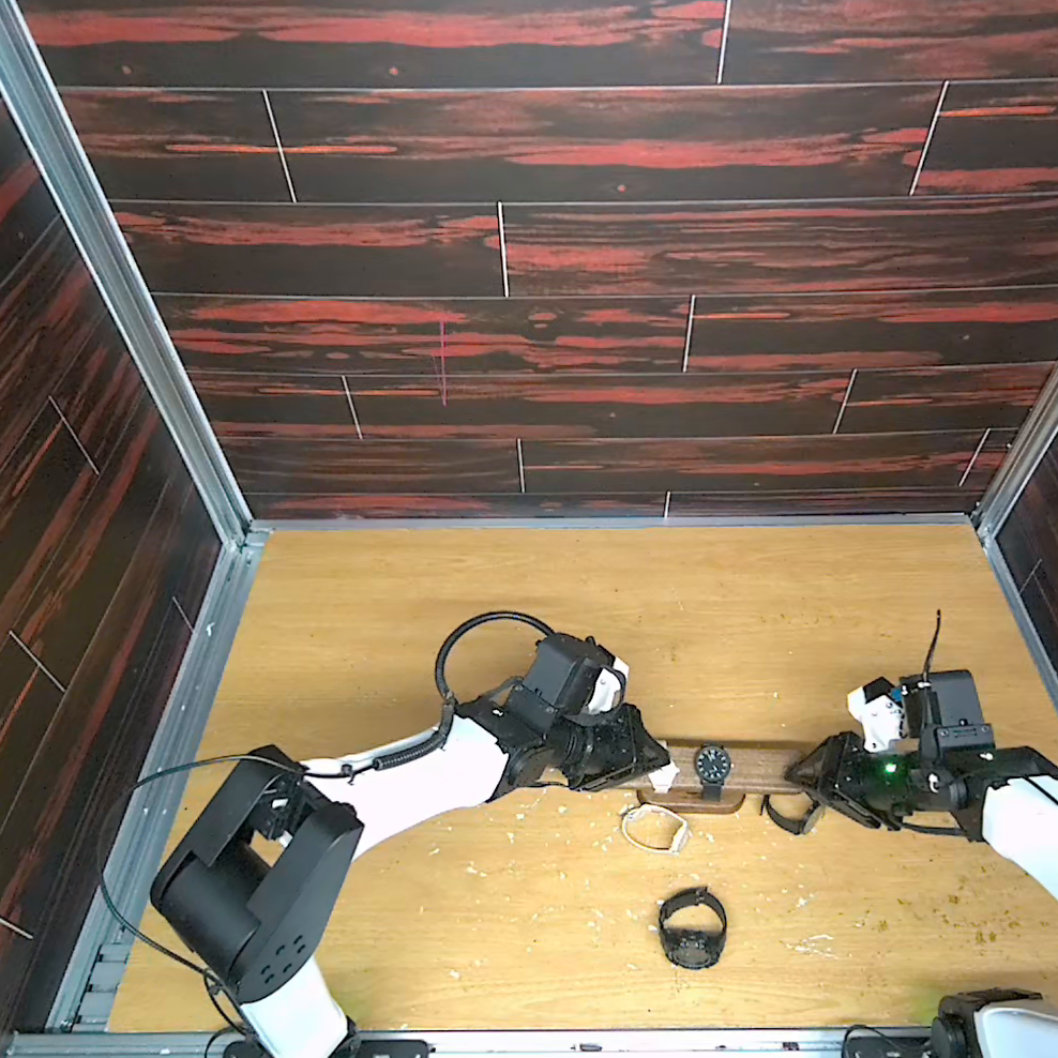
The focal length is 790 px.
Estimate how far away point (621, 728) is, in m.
0.784
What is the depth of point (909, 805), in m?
0.740
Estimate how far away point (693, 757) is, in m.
0.882
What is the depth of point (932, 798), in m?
0.659
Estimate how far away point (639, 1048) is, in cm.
78.2
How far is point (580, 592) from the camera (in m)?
1.144
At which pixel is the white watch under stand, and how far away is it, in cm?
(681, 840), 88.0 cm
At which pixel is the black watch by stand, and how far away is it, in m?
(767, 805), 0.924 m
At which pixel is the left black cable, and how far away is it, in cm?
(470, 617), 86.5 cm
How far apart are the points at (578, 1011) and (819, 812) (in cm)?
34.0
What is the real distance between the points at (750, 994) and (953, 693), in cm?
37.6
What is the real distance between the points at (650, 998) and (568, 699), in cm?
34.0
